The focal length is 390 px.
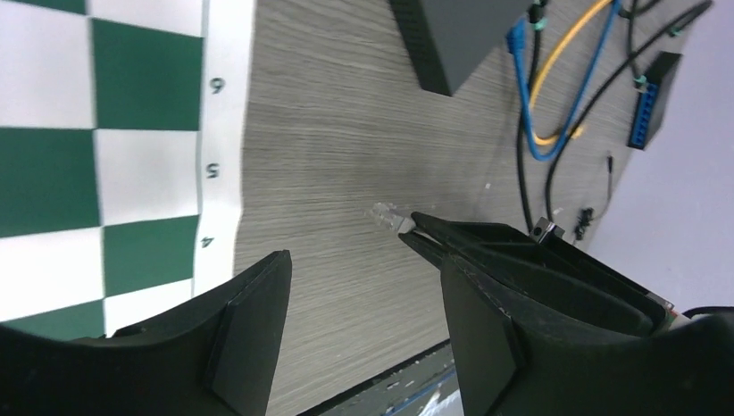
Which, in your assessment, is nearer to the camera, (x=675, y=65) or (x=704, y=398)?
(x=704, y=398)

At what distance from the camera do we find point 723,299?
0.664 metres

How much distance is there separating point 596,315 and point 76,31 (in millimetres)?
237

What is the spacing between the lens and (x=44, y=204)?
0.137m

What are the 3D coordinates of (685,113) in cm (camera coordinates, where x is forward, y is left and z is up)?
(67.9, -57.1, 16.9)

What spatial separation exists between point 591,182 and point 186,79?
61.6 cm

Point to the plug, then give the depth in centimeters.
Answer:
(391,215), 22.1 centimeters

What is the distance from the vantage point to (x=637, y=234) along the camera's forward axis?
74.8 centimetres

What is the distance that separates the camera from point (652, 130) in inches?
24.61

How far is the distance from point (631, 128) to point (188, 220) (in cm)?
70.4

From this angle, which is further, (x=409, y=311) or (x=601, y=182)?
(x=601, y=182)

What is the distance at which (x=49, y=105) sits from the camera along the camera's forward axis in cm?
12.7

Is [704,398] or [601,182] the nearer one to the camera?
[704,398]

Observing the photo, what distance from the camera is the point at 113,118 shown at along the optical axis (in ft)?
0.463

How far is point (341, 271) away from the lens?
26.8 cm

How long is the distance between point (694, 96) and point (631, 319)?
71.9cm

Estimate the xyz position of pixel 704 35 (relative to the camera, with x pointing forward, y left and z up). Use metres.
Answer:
(0.653, -0.582, 0.298)

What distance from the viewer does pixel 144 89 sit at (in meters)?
0.144
